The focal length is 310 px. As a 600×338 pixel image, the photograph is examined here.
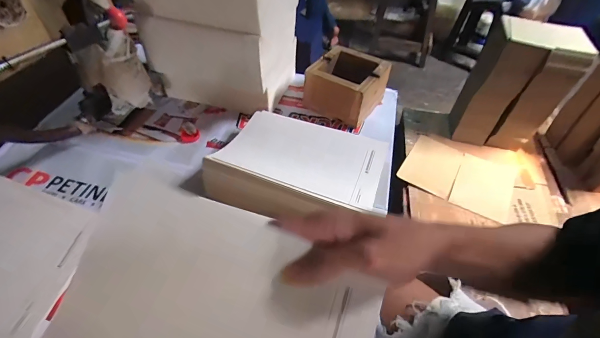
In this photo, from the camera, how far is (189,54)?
51.9cm

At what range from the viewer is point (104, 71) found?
480mm

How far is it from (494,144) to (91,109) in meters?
1.51

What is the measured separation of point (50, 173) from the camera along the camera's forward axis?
482mm

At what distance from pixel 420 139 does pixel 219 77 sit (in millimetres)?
1107

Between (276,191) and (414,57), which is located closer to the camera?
(276,191)

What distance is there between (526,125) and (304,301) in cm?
143.4

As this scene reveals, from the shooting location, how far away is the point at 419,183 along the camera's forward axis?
4.444 ft

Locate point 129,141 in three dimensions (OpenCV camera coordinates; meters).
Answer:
(-0.290, -0.047, 0.531)

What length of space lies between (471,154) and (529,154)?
256 millimetres

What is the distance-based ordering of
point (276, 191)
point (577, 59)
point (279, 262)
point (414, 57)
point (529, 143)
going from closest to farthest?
1. point (279, 262)
2. point (276, 191)
3. point (577, 59)
4. point (529, 143)
5. point (414, 57)

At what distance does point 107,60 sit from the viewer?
0.47 m

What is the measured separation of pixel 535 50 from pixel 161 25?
1.25 meters

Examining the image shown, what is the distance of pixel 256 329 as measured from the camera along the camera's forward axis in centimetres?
23.3

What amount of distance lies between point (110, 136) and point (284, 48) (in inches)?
14.61

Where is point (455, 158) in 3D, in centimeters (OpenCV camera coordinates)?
(69.6, -4.5, 139.4)

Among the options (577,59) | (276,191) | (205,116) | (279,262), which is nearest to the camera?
(279,262)

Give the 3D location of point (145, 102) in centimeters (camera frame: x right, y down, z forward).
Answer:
(-26.3, -11.4, 53.0)

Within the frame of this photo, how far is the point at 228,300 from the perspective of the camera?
23.7 cm

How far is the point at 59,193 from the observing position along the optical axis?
0.46 m

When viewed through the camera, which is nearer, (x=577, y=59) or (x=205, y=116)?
(x=205, y=116)

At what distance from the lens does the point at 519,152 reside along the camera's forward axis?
4.524ft

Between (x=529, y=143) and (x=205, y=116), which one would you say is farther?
(x=529, y=143)
